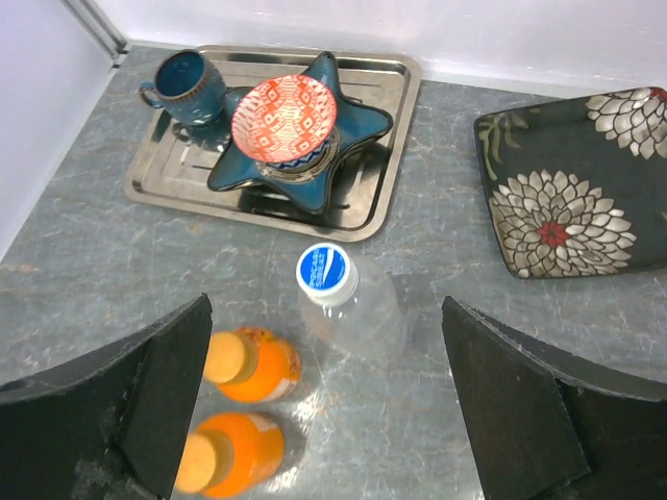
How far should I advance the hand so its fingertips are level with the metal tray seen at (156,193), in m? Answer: That'd be 0.318 m.
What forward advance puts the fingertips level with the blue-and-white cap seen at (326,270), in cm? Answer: Looks like 5.0 cm.
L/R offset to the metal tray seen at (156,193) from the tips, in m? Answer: Estimate: 0.221 m left.
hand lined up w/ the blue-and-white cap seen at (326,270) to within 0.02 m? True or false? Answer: False.
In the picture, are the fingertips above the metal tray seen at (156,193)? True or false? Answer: False.
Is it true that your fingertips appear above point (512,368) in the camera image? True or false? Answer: True.
